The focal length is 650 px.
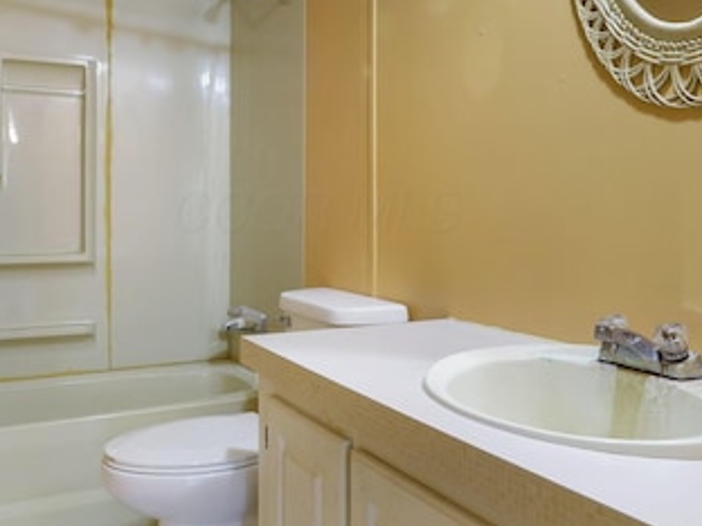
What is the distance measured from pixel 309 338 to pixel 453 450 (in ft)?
1.86

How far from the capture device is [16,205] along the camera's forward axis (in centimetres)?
249

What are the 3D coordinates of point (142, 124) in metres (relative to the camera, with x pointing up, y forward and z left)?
(0.61, 2.72, 0.91)

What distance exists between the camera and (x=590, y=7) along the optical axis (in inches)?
47.7

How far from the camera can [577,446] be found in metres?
0.75

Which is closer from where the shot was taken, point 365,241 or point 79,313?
point 365,241

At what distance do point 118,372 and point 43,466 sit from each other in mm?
640

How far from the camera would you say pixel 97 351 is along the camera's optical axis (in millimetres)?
2693

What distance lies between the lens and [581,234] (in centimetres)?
127

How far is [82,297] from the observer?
265cm

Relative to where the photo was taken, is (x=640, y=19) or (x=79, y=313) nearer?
(x=640, y=19)

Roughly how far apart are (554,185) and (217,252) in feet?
6.28

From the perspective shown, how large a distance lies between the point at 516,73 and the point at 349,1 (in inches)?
29.9

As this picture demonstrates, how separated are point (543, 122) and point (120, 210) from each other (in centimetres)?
196

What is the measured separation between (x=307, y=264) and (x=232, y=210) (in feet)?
2.60

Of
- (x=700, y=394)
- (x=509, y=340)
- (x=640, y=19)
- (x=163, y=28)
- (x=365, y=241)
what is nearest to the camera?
(x=700, y=394)

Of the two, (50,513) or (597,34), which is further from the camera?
(50,513)

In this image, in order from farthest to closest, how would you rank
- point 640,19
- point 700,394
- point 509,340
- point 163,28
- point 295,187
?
point 163,28, point 295,187, point 509,340, point 640,19, point 700,394

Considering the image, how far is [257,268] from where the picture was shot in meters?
2.66

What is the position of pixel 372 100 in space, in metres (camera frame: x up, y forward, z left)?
(0.48, 1.84, -0.06)

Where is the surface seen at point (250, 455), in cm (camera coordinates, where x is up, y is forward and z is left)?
(-50, 173, 27)

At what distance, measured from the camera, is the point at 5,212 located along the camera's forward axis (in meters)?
2.48

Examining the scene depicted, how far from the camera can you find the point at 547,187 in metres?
1.33
